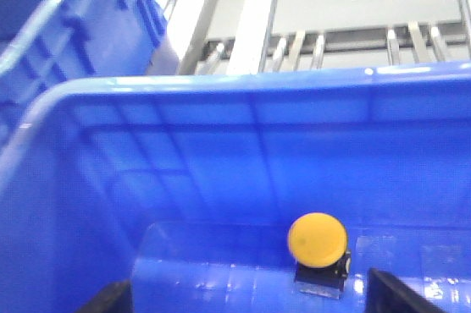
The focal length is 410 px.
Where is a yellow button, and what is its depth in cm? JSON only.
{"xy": [317, 236], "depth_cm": 26.4}
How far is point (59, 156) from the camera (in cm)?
27.2
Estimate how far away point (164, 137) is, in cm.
28.5
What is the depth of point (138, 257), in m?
0.367
